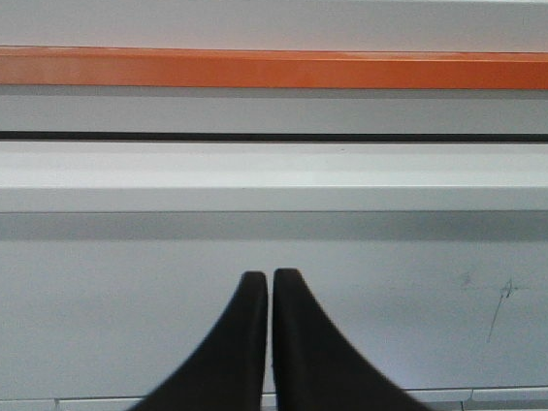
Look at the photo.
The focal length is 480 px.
**Question:** Does the surface at [487, 319] lie farther from the camera than the surface at [11, 185]?
**Answer:** Yes.

**Question:** Kindly provide the distance between the surface at [209, 155] and the surface at [11, 185].
**Answer:** 12.8 cm or so.

**Question:** Is the surface at [199, 158] out past 42 cm from the camera?
**Answer:** No.

**Question:** How far away from the viewer does the surface at [209, 155] sit?
**Answer:** Roughly 33.7 cm from the viewpoint.

**Question:** How far into the scene is the surface at [479, 227], counting from the camera?
**Answer:** It's about 35.4 cm away.

**Question:** Tell me the distance from the viewpoint to the surface at [308, 60].
**Answer:** Approximately 31.8 cm.

**Question:** What is the direct line distance between the surface at [479, 227] and the surface at [487, 319]?
**Answer:** Around 8.9 cm, point to point.

**Question:** How long would a straight line from the surface at [308, 60] to the surface at [199, 158] be?
**Answer:** Estimated: 10.1 cm.

